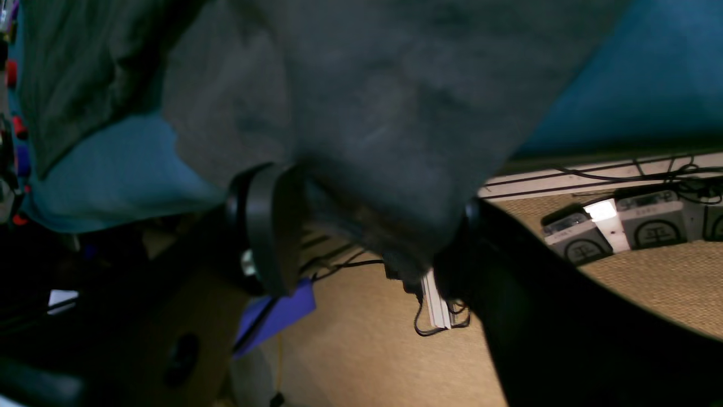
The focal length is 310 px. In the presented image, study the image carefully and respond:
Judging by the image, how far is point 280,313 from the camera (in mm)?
394

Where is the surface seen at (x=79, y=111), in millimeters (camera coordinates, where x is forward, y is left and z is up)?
(243, 225, 74)

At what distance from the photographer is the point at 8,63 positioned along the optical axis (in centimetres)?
39.4

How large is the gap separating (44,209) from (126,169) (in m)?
0.301

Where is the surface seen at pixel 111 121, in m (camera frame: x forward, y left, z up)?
(0.225, 0.184, 0.061)

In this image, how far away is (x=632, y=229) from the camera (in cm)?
60.2

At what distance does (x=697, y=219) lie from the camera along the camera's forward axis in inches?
21.62

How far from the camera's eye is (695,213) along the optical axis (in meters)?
0.547

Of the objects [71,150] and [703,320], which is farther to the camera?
[703,320]

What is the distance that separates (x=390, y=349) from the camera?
1047 mm

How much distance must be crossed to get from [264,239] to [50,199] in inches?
18.37

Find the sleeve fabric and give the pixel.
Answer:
(367, 113)

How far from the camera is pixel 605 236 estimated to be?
0.632 m

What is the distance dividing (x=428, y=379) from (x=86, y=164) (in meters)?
1.030

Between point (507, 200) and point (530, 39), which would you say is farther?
point (507, 200)

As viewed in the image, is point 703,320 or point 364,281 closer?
point 703,320

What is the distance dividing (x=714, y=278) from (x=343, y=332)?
99.7 cm

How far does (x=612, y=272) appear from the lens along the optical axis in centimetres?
65.9
